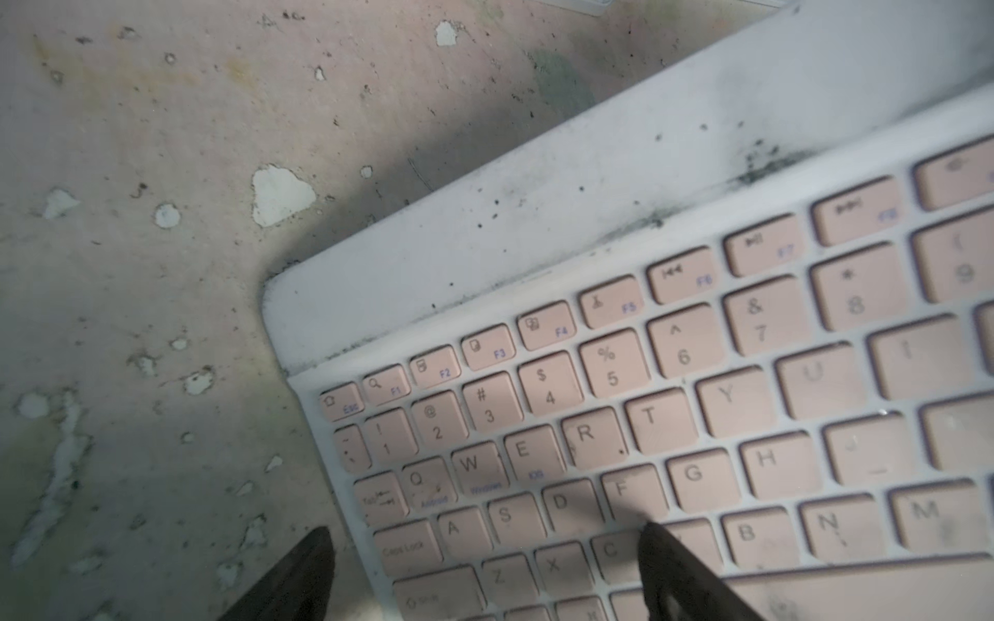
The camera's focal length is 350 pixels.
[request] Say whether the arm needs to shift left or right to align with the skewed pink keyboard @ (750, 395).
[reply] right
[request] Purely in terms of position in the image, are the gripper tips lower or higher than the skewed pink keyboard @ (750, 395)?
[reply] lower
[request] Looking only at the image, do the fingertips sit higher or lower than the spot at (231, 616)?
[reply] higher
